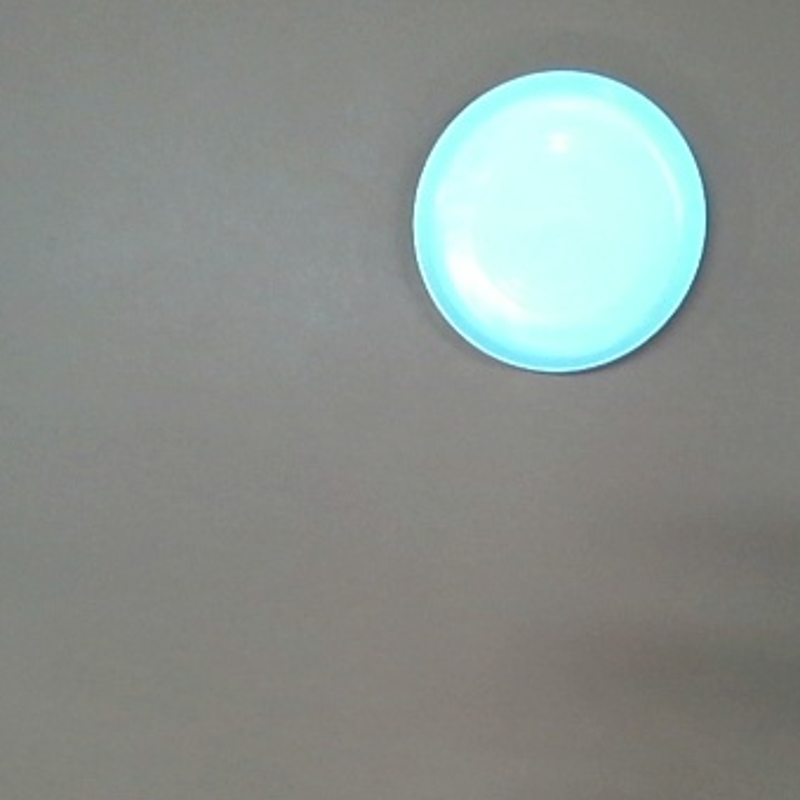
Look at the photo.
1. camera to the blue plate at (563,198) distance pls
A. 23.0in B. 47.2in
A. 23.0in
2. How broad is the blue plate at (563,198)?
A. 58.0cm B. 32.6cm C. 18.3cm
C. 18.3cm
